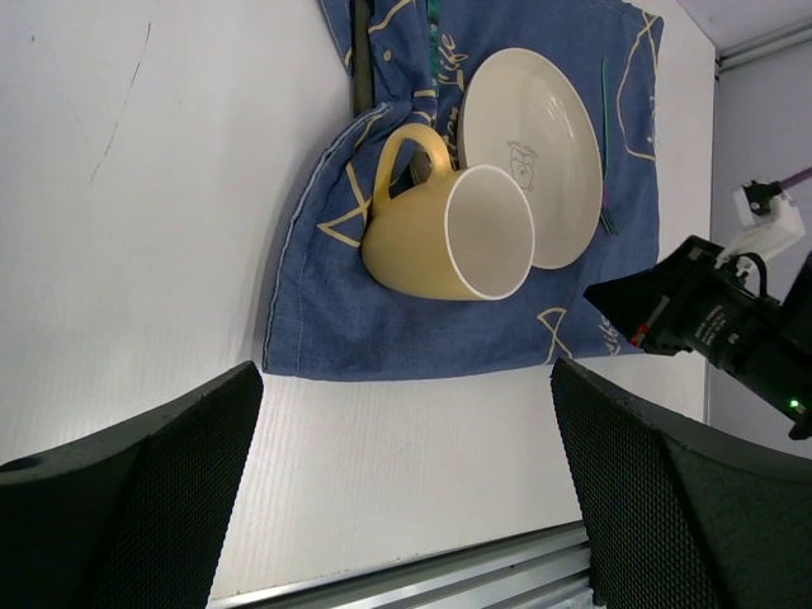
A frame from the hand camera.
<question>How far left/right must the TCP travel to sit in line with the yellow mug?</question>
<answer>0.015 m right.</answer>
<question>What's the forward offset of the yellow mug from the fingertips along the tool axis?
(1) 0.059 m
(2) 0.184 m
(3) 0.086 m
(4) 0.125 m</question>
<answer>4</answer>
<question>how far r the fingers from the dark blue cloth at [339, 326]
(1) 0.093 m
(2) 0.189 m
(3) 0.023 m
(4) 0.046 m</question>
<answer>2</answer>
